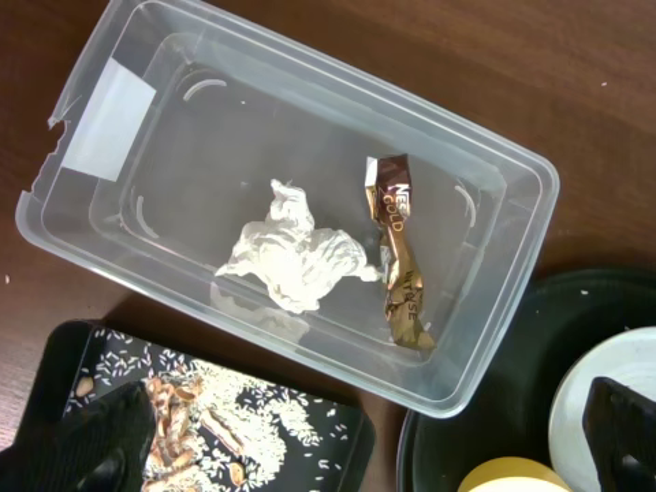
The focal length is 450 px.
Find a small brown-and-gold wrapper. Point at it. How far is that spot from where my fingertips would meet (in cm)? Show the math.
Where the fingertips would meet: pixel (368, 404), depth: about 9.5 cm
Small brown-and-gold wrapper: pixel (388, 176), depth: about 34.6 cm
Forward = object depth - fingertip depth = 34.6 - 9.5 = 25.1 cm
Right of the fingertips: about 1.3 cm
Down from the fingertips: about -8.8 cm
Distance = sqrt(forward^2 + right^2 + down^2) = sqrt(25.1^2 + 1.3^2 + (-8.8)^2) = 26.6 cm
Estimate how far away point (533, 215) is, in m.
0.298
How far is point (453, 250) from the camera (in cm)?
39.0
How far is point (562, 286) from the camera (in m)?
0.389
